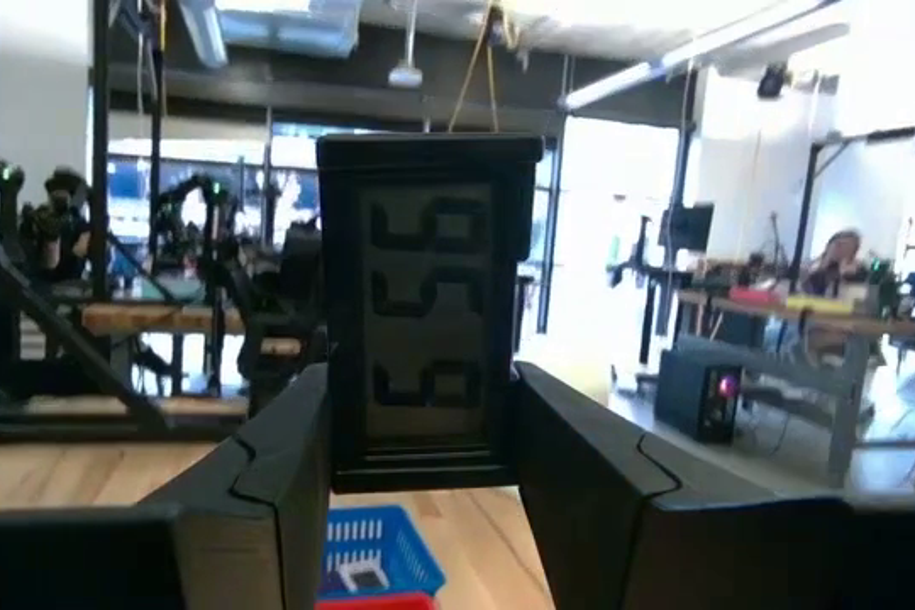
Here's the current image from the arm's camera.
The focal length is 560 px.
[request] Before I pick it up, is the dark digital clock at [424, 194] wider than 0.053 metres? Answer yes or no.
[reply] no
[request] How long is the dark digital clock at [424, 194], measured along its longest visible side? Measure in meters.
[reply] 0.054 metres end to end.
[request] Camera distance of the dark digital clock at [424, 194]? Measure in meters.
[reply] 0.087 metres.
